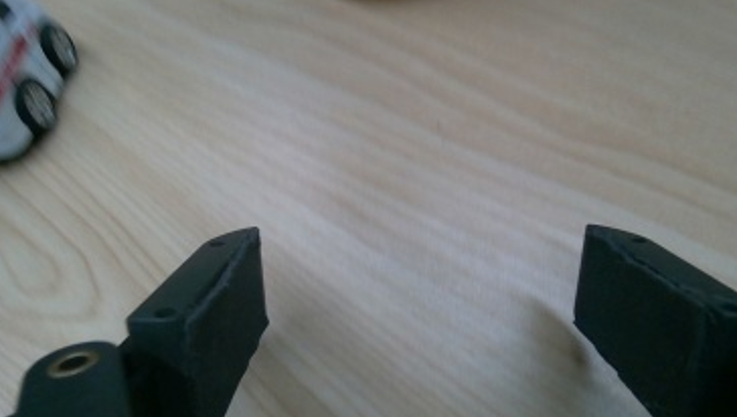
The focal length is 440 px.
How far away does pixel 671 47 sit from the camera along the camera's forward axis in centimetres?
15.8

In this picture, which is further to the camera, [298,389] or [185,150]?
[185,150]

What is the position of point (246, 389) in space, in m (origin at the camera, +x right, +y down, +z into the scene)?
(-0.027, 0.041, 0.098)

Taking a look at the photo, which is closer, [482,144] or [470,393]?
[470,393]

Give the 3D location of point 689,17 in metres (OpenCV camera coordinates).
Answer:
(0.125, -0.074, 0.168)

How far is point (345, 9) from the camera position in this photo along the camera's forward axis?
173 mm

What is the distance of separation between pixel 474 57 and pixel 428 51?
17 mm

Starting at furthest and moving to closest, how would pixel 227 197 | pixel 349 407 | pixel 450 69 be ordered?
1. pixel 450 69
2. pixel 227 197
3. pixel 349 407

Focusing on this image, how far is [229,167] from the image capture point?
0.132 m

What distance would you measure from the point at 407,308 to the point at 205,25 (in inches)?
5.21

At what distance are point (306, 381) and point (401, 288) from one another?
31 millimetres

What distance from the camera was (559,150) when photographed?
13.2cm

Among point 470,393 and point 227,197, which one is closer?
point 470,393

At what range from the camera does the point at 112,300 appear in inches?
4.31

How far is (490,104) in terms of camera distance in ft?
0.471

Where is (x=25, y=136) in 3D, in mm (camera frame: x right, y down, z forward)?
(-103, -22, 136)

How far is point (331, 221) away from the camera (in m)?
0.121

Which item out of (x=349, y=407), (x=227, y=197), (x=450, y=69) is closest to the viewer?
(x=349, y=407)

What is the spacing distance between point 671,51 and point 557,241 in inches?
3.89

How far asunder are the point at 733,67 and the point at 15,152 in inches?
9.35

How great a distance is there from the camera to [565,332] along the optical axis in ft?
0.340

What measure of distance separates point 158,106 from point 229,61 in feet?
0.095

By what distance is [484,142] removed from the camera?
0.438 ft
